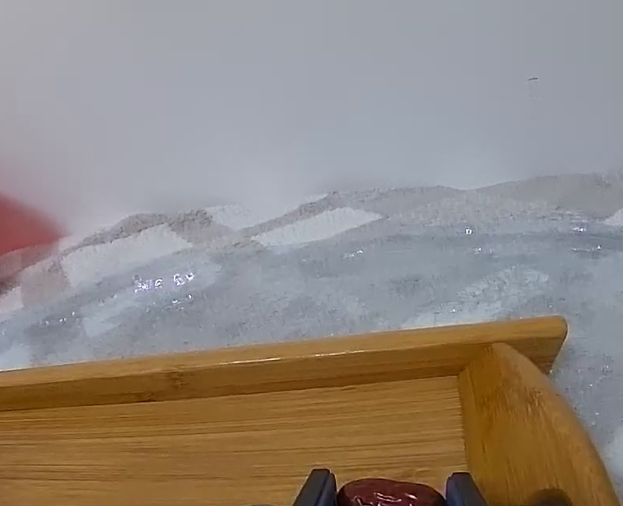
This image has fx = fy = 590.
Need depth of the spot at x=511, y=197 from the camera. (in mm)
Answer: 422 mm.
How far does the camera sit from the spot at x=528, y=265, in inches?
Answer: 11.9 in.
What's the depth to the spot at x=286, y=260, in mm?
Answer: 368 mm.
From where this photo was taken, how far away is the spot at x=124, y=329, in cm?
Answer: 33.0 cm.
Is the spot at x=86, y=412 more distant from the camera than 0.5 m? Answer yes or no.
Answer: No.
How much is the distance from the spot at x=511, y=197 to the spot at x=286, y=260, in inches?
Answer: 7.0 in.
